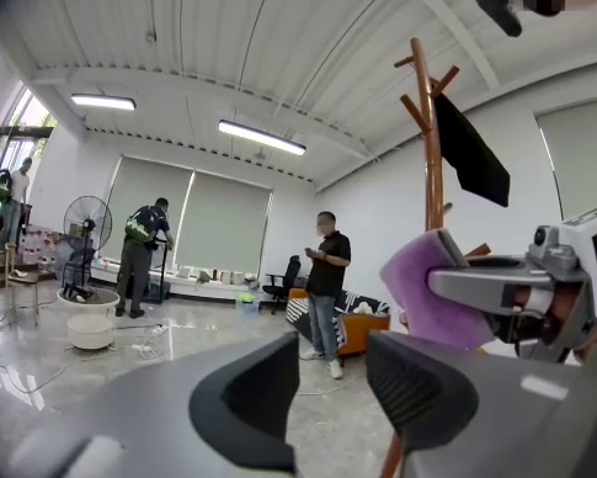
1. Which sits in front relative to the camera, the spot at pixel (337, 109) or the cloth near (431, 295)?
The cloth near (431, 295)
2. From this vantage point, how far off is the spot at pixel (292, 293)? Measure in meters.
3.01 meters
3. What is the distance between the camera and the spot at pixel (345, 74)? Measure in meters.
1.46 meters
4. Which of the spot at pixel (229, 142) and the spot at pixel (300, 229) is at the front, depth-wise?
The spot at pixel (229, 142)
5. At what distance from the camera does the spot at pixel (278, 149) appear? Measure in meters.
3.13 meters
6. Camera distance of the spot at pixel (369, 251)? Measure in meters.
2.35 meters
